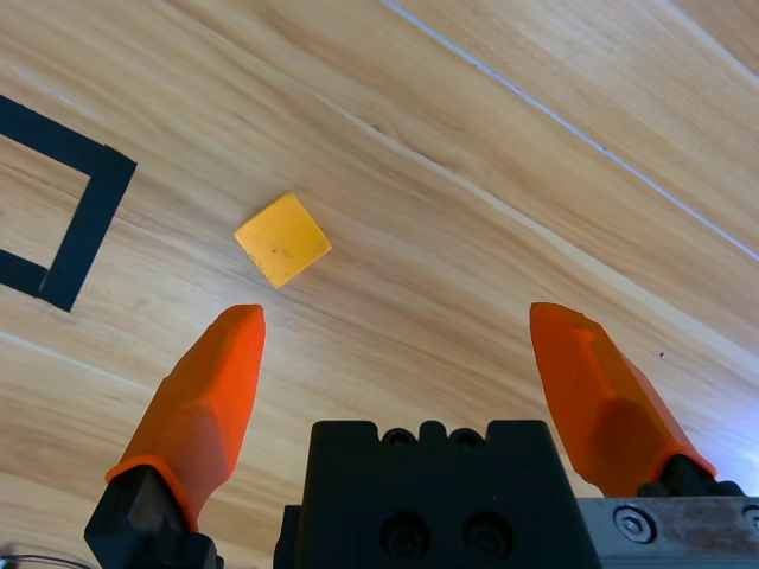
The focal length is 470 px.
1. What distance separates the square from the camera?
around 10.8 inches
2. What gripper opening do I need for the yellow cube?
around 1.8 inches
